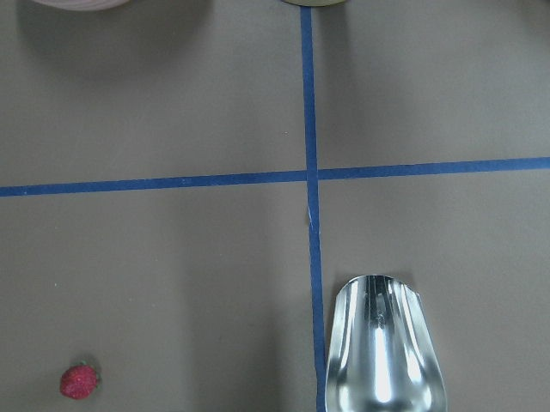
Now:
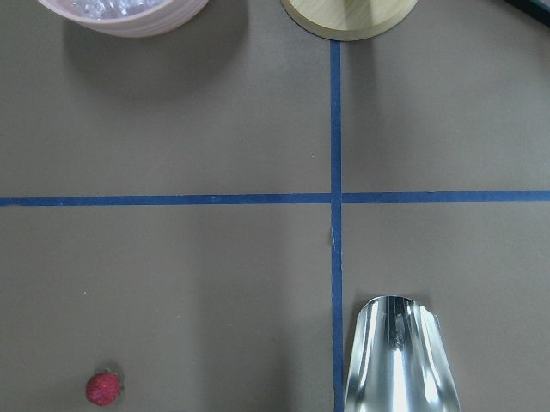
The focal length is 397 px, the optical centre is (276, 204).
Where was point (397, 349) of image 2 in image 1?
[378, 329]
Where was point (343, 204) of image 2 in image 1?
[319, 181]
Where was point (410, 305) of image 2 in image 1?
[391, 284]
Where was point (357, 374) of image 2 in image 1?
[337, 356]
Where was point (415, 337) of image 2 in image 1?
[397, 317]
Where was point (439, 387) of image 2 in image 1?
[422, 366]
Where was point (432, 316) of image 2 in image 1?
[414, 294]
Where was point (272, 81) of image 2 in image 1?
[240, 53]
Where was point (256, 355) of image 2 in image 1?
[235, 342]
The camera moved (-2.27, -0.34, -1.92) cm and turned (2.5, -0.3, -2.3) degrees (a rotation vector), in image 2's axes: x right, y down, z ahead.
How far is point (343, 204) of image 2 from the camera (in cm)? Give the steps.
Match in image 1: (319, 181)
Lens distortion: small
Corrected for the turn = (319, 181) rotated by (-2.5, 0.3, 2.3) degrees = (322, 200)
Parallax in x = 322 - 343 = -21 px
Pixels from centre = 322 - 276 = 46 px
Depth = (focal length · move right - pixels from centre · move ahead) / parallax = (397 · (-2.27) - 46 · (-1.92)) / (-21) = (-901.19 - (-88.32)) / (-21) = -812.87 / (-21) = 38.7 cm
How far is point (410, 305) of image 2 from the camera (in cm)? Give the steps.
Match in image 1: (391, 284)
Lens distortion: small
Corrected for the turn = (391, 284) rotated by (-2.5, 0.3, 2.3) degrees = (391, 307)
Parallax in x = 391 - 410 = -19 px
Pixels from centre = 391 - 276 = 115 px
Depth = (focal length · move right - pixels from centre · move ahead) / parallax = (397 · (-2.27) - 115 · (-1.92)) / (-19) = (-901.19 - (-220.8)) / (-19) = -680.39 / (-19) = 35.8 cm
